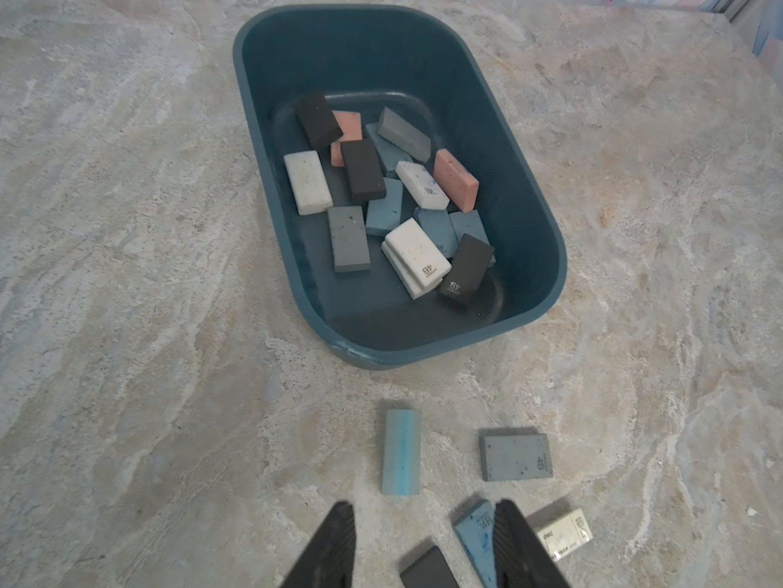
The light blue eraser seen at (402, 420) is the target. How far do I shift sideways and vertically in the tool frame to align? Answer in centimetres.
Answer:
left: 1.4 centimetres, then down: 7.2 centimetres
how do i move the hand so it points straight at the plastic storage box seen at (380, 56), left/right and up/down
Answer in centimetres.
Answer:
left: 3.7 centimetres, then up: 11.8 centimetres
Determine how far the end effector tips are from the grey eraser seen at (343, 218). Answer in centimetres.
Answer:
20.7 centimetres
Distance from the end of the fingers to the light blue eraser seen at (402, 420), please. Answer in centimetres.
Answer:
13.0 centimetres
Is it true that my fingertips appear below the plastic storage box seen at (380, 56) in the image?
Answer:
yes
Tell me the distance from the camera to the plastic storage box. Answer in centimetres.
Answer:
30.0 centimetres
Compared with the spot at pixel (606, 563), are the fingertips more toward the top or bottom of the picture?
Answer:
top
